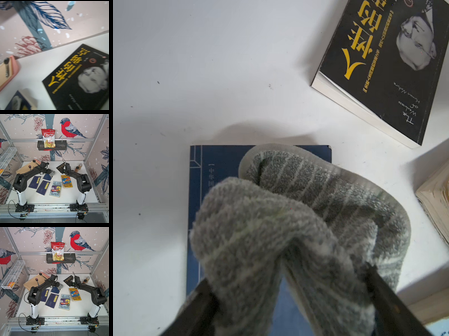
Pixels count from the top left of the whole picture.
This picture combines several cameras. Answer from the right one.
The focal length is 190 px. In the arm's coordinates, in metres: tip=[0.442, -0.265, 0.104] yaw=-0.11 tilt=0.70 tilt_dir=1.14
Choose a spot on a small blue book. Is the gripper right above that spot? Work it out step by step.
Small blue book: pixel (217, 162)
Spot straight below the gripper: (269, 239)
Offset right in the picture ≈ -0.049 m
Offset up in the picture ≈ 0.065 m
Picture right, in the arm's axes = (cos(yaw), sin(yaw)) = (cos(-0.11), sin(-0.11)) = (0.994, -0.110)
Picture up, in the arm's axes = (-sin(yaw), cos(yaw)) = (0.110, 0.994)
Move = offset right · picture right + offset up · picture up = -0.049 · (0.994, -0.110) + 0.065 · (0.110, 0.994) = (-0.042, 0.070) m
New position = tip + move = (0.442, -0.265) + (-0.042, 0.070) = (0.400, -0.195) m
Length of the move = √((-0.042)² + 0.070²) = 0.082 m
Lined up (within 0.02 m)? 0.082 ≥ 0.02, so no
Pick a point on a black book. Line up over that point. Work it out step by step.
Black book: pixel (391, 66)
Spot straight below the gripper: (269, 239)
Offset right in the picture ≈ 0.137 m
Offset up in the picture ≈ 0.181 m
Picture right, in the arm's axes = (cos(yaw), sin(yaw)) = (cos(-0.11), sin(-0.11)) = (0.994, -0.110)
Picture up, in the arm's axes = (-sin(yaw), cos(yaw)) = (0.110, 0.994)
Move = offset right · picture right + offset up · picture up = 0.137 · (0.994, -0.110) + 0.181 · (0.110, 0.994) = (0.156, 0.165) m
New position = tip + move = (0.442, -0.265) + (0.156, 0.165) = (0.598, -0.100) m
Length of the move = √(0.156² + 0.165²) = 0.227 m
Lined up before the move (within 0.02 m)? 0.227 ≥ 0.02, so no
